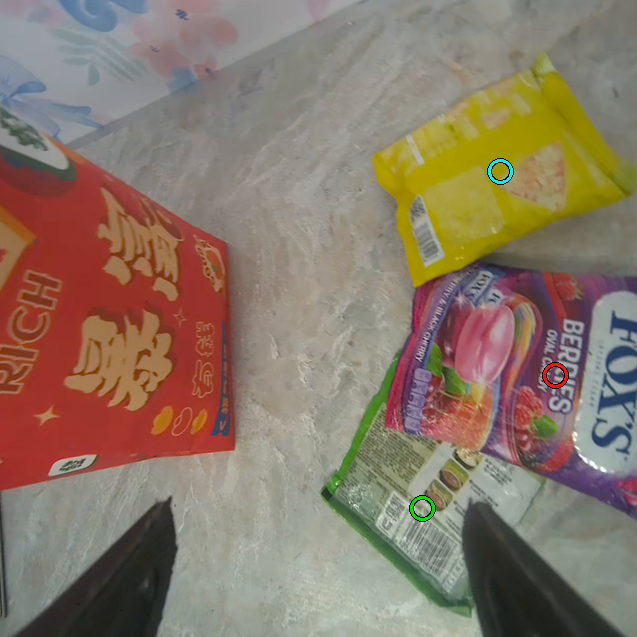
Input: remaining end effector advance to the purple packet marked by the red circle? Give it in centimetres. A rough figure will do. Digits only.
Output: 11
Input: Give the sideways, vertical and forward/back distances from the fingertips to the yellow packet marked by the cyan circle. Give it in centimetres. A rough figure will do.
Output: 13 to the right, 6 up, 20 forward
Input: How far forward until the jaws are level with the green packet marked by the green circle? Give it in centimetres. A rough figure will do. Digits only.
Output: 11
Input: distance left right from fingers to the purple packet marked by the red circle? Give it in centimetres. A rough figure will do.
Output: 14 to the right
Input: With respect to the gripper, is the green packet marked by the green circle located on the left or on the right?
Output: right
